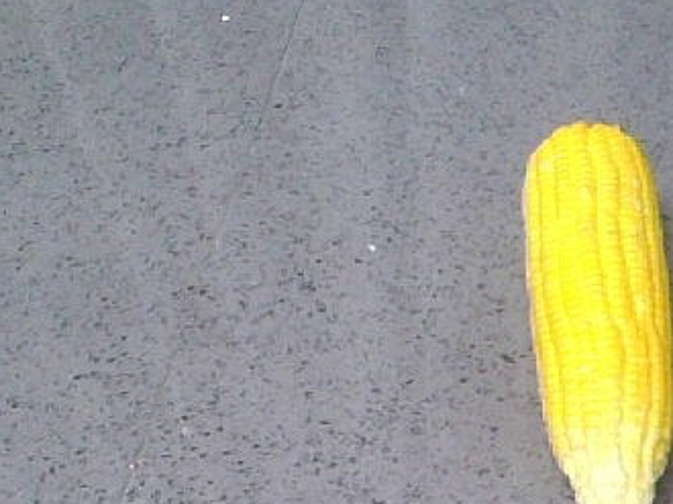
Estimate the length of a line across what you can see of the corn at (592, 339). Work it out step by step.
Physical span ≈ 4.5 cm
Opposite edges: (535, 345), (671, 333)
Apparent span = √((671 - 535)² + (345 - 333)²) = 137 px
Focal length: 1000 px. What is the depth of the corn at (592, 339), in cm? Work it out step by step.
Distance = focal length · physical span / apparent span = 1000 · 4.5 / 137 = 32.8 cm
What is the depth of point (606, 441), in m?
0.305
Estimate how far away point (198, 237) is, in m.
0.412
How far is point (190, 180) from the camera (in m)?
0.435
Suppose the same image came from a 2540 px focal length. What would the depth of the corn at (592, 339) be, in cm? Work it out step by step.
Distance = focal length · physical span / apparent span = 2540 · 4.5 / 137 = 83.4 cm
